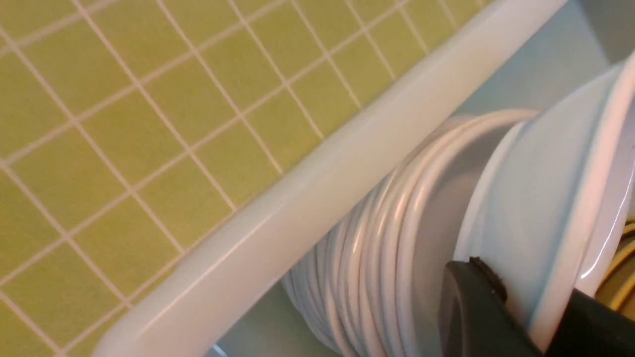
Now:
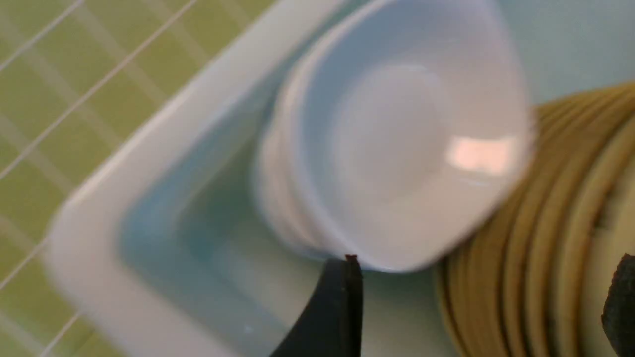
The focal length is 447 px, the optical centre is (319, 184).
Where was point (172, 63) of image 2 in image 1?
[188, 99]
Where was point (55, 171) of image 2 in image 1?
[21, 210]
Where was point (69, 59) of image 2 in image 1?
[64, 72]
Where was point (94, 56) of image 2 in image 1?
[96, 75]
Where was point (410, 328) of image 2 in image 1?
out of view
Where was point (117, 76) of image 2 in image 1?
[121, 103]
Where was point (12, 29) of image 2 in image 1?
out of view
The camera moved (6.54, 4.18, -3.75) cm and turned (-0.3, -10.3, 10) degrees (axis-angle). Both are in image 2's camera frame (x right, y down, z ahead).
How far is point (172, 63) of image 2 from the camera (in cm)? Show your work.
Match in image 1: (188, 99)
Lens distortion: small
Corrected for the turn = (188, 99) rotated by (0.3, 10.3, -10) degrees = (259, 116)
Shift in x = 259 - 172 = 87 px
Pixels from centre = 259 - 319 = -60 px
Depth = (focal length · move right - pixels from centre · move ahead) / shift = (447 · 6.54 - (-60) · (-3.75)) / 87 = (2923.38 - 225) / 87 = 2698.38 / 87 = 31.0 cm
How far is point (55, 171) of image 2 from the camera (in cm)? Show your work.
Match in image 1: (21, 210)
Lens distortion: small
Corrected for the turn = (21, 210) rotated by (0.3, 10.3, -10) degrees = (133, 245)
Shift in x = 133 - 55 = 78 px
Pixels from centre = 133 - 319 = -186 px
Depth = (focal length · move right - pixels from centre · move ahead) / shift = (447 · 6.54 - (-186) · (-3.75)) / 78 = (2923.38 - 697.5) / 78 = 2225.88 / 78 = 28.5 cm
